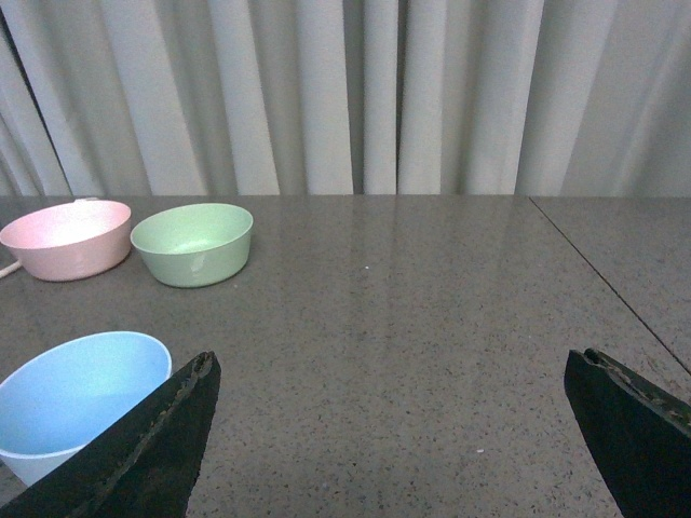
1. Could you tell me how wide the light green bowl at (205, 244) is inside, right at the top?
11.4 centimetres.
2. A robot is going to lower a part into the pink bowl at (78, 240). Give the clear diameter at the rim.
11.2 centimetres.
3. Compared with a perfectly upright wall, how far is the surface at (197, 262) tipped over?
14 deg.
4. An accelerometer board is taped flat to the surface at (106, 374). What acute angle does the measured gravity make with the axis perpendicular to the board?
86 deg.
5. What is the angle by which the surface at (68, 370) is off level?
86 deg.
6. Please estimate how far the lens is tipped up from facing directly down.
61 deg.
